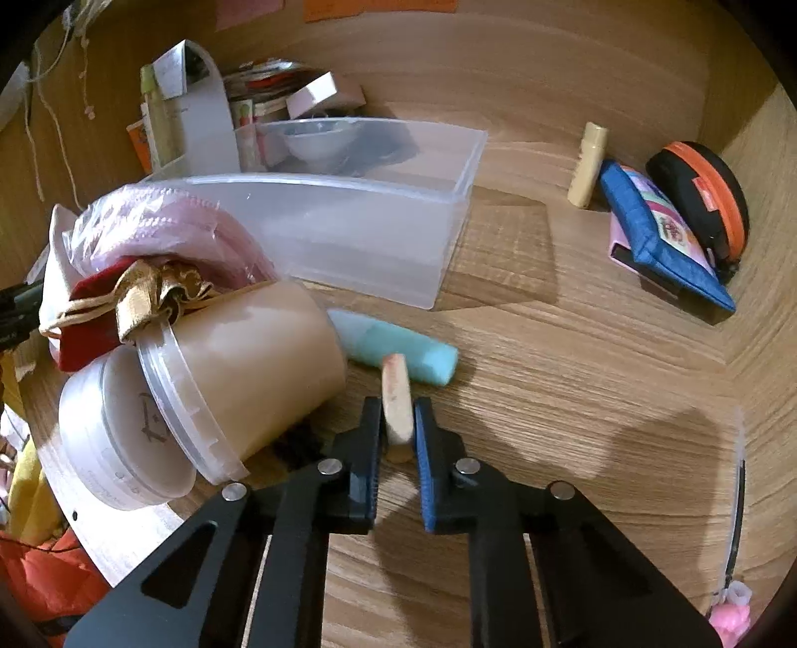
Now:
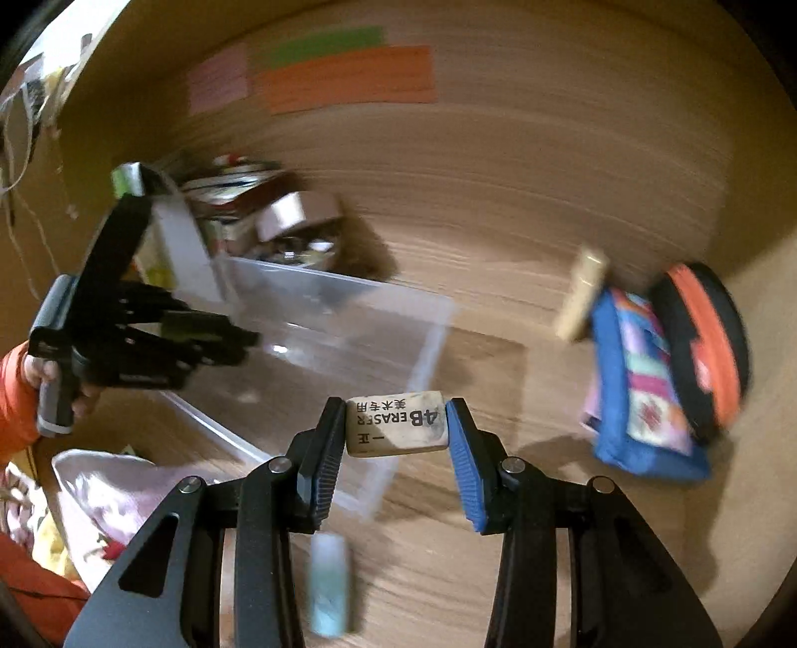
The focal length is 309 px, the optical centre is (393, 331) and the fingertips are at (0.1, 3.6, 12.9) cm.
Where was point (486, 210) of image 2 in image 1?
[502, 96]
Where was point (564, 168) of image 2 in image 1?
[568, 66]
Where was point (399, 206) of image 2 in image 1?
[422, 93]
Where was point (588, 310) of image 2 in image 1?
[597, 173]
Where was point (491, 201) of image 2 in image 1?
[507, 89]
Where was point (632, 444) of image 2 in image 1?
[664, 245]
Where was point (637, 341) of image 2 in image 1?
[647, 187]
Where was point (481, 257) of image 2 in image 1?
[498, 137]
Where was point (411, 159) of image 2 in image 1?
[435, 55]
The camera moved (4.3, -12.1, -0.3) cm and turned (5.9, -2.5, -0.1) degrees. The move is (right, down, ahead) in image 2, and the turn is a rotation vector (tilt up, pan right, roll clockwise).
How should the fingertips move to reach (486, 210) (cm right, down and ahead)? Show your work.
Match in image 1: (502, 96)
Lens distortion: too large to triangulate
Depth by eye ≈ 28.7 cm
Right of the camera ≈ 9.5 cm
Down from the camera ≈ -12.4 cm
From the fingertips = (right, down, depth) - fingertips = (9.5, -12.4, 28.7) - (0.1, 3.6, 12.9) = (9.4, -16.0, 15.8) cm
Between the fingers? no
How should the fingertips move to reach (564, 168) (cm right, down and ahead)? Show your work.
Match in image 1: (568, 66)
Lens distortion: too large to triangulate
Depth by eye ≈ 22.4 cm
Right of the camera ≈ 15.8 cm
Down from the camera ≈ -15.1 cm
From the fingertips = (right, down, depth) - fingertips = (15.8, -15.1, 22.4) - (0.1, 3.6, 12.9) = (15.7, -18.7, 9.5) cm
Between the fingers? no
